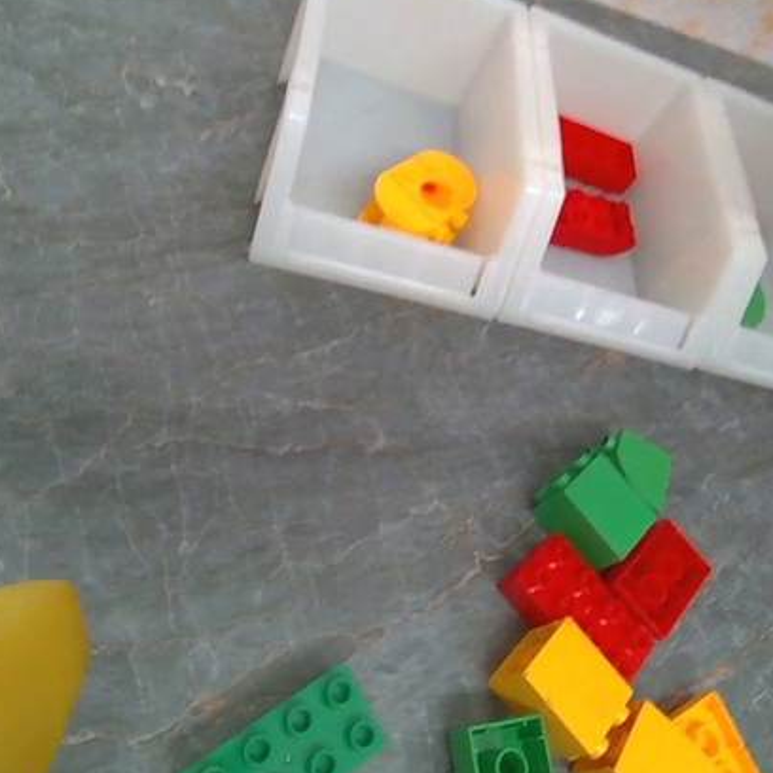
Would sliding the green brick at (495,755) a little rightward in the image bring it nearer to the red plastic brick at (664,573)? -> yes
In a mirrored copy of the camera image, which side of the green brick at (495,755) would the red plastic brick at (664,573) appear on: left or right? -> left
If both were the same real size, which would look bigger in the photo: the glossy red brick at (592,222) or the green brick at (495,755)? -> the green brick
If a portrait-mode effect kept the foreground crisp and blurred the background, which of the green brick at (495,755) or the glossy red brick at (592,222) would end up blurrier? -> the glossy red brick
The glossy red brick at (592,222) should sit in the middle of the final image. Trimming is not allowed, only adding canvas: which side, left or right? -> right
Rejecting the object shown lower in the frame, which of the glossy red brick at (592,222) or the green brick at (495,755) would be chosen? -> the glossy red brick
